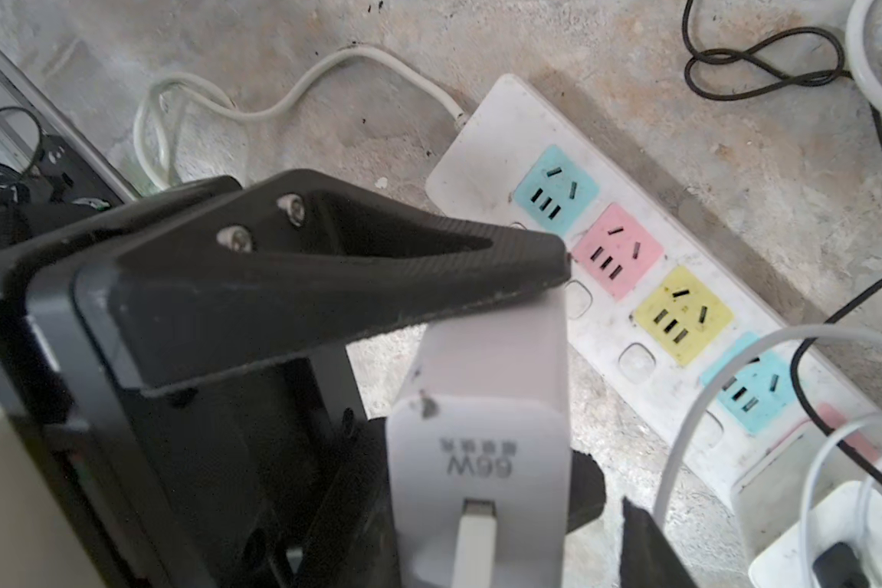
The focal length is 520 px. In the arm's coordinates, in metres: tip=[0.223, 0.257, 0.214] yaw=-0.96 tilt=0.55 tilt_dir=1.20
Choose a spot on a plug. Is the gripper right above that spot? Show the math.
Plug: at (481, 388)
Going straight down, the gripper lands at: (506, 543)
Offset right in the image ~ 0.002 m
Offset up in the image ~ 0.030 m
Image right, in the arm's axes = (cos(yaw), sin(yaw)) = (cos(-0.96), sin(-0.96)) = (0.574, -0.819)
Image up, in the arm's axes = (-sin(yaw), cos(yaw)) = (0.819, 0.574)
Move = offset right * image right + offset up * image up = 0.002 * (0.574, -0.819) + 0.030 * (0.819, 0.574) = (0.026, 0.016) m
Target = tip + move = (0.223, 0.257) + (0.026, 0.016) = (0.249, 0.273) m
Length of the move = sqrt(0.026**2 + 0.016**2) = 0.031 m
Lined up (within 0.02 m)? 0.031 >= 0.02, so no
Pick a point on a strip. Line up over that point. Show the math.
Strip: at (481, 125)
Going straight down, the gripper lands at: (506, 543)
Offset right in the image ~ -0.072 m
Offset up in the image ~ 0.108 m
Image right, in the arm's axes = (cos(yaw), sin(yaw)) = (cos(-0.96), sin(-0.96)) = (0.574, -0.819)
Image up, in the arm's axes = (-sin(yaw), cos(yaw)) = (0.819, 0.574)
Move = offset right * image right + offset up * image up = -0.072 * (0.574, -0.819) + 0.108 * (0.819, 0.574) = (0.047, 0.121) m
Target = tip + move = (0.223, 0.257) + (0.047, 0.121) = (0.270, 0.378) m
Length of the move = sqrt(0.047**2 + 0.121**2) = 0.130 m
Lined up before moving (within 0.02 m)? 0.130 >= 0.02, so no
